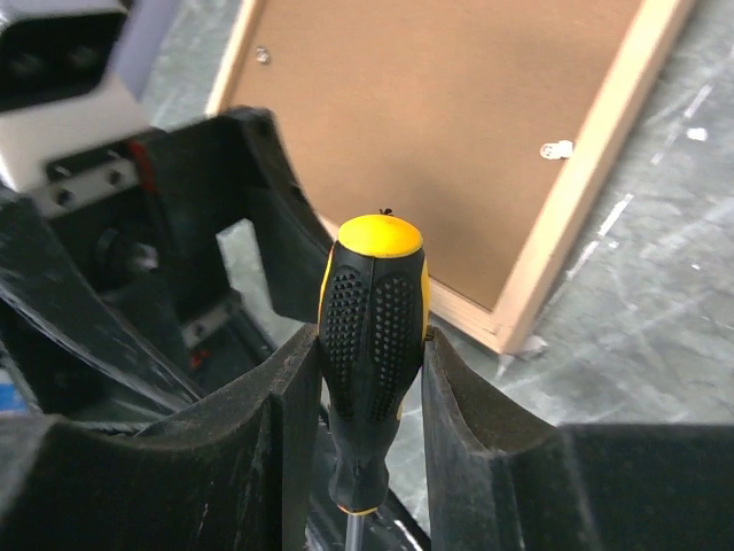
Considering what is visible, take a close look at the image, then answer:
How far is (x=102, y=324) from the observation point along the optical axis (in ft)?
0.505

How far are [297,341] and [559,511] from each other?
0.094 meters

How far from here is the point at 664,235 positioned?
0.223 m

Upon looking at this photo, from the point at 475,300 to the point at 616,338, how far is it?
0.074 meters

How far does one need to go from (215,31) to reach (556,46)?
348 mm

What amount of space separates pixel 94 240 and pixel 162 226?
2.5 centimetres

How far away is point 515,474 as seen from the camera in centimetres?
4.4

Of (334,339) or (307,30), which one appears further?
(307,30)

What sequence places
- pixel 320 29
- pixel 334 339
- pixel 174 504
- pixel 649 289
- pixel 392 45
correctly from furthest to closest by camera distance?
pixel 320 29 → pixel 392 45 → pixel 649 289 → pixel 334 339 → pixel 174 504

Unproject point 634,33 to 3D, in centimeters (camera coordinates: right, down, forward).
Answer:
(12.3, -11.1, 22.0)

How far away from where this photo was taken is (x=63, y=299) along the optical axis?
0.486ft

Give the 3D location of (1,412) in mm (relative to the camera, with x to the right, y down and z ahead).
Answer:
(-332, 125, 466)

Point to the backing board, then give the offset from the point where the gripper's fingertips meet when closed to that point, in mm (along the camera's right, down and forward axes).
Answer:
[436, 103], offset (41, -125, 157)

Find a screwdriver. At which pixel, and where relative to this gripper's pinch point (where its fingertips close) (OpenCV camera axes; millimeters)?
(373,321), offset (0, -7, -26)

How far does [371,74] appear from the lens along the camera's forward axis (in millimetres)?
340

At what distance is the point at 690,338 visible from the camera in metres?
0.213

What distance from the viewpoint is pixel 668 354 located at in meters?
0.218

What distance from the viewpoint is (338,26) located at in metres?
0.363

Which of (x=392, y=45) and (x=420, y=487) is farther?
(x=392, y=45)
